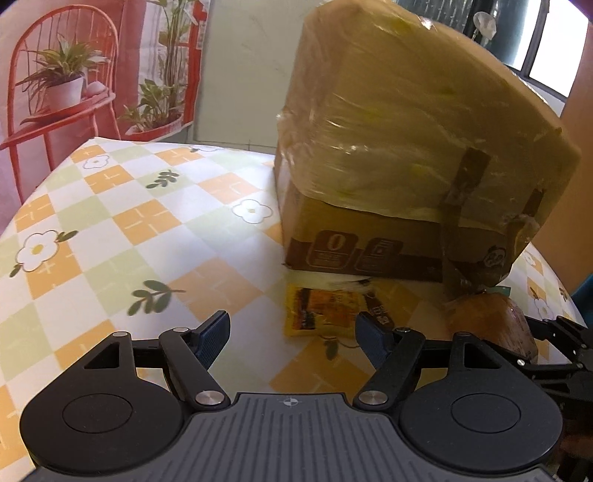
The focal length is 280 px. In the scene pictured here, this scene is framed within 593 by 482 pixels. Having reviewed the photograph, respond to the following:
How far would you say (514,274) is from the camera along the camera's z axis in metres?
0.338

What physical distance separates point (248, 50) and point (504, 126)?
1.440 metres

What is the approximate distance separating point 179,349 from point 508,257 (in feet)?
1.100

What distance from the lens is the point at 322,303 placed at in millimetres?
222

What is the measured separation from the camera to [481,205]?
0.648ft

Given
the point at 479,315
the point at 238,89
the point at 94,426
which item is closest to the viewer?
the point at 94,426

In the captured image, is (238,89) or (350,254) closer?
(350,254)

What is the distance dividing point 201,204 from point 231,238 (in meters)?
0.062

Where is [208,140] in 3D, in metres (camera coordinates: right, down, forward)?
(-0.480, -0.640, 1.484)

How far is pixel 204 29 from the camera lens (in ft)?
2.982

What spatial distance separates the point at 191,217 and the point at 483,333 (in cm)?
29.6

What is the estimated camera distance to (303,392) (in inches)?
6.78

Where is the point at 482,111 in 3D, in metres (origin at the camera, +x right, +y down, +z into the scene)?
(0.131, -0.094, 0.136)

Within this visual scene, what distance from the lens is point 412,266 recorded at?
0.252 metres

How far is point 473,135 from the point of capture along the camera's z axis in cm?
15.1

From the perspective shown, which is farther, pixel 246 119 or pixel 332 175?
pixel 246 119

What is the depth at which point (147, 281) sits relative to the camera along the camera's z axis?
20.3 cm

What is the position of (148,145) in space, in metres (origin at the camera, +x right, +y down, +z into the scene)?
(-0.220, -0.162, 0.367)

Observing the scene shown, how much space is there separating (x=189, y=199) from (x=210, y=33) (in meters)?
1.336

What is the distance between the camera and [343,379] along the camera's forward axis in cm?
18.4

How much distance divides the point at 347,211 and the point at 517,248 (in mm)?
235

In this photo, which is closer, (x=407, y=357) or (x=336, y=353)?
(x=407, y=357)

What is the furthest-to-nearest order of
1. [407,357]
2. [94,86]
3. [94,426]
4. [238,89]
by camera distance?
1. [238,89]
2. [94,86]
3. [407,357]
4. [94,426]
